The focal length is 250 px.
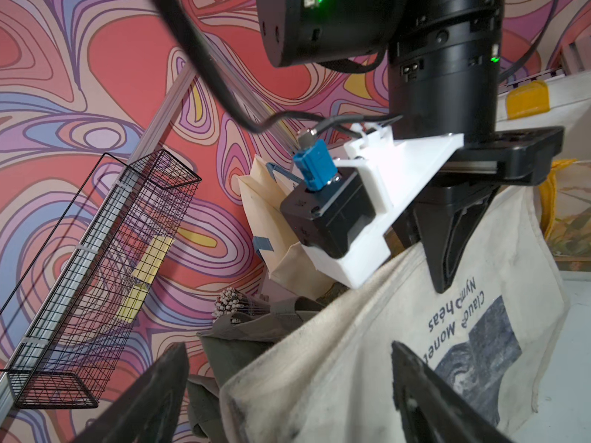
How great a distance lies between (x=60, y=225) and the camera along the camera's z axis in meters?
0.451

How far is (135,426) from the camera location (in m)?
0.066

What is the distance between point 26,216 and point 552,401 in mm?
857

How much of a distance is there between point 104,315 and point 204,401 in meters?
0.295

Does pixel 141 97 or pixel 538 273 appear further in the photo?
pixel 141 97

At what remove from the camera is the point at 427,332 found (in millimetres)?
171

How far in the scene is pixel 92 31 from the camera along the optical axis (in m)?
0.507

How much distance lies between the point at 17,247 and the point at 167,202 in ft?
0.857

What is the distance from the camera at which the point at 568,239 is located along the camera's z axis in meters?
0.336

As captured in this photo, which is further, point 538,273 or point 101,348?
point 101,348

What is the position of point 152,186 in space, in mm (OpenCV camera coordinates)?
(-333, -77, 562)

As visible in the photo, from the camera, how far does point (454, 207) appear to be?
0.144 meters

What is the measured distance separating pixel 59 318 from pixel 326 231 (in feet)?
1.785

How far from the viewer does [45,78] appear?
17.72 inches

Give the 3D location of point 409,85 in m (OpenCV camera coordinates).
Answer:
(0.066, -0.075, 0.146)

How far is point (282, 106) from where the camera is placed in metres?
0.836

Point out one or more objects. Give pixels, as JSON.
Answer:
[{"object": "bag", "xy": [313, 368]}]

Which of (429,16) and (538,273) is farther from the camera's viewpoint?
(538,273)
